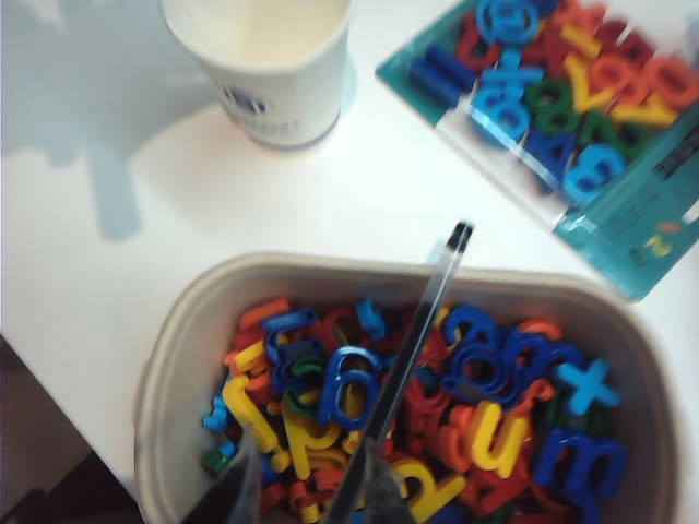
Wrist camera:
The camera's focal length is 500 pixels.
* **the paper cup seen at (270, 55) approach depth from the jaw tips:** 21cm
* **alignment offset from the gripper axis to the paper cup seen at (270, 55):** 4cm to the left / 4cm up
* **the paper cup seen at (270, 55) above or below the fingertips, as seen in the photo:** above
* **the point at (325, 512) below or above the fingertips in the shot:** below
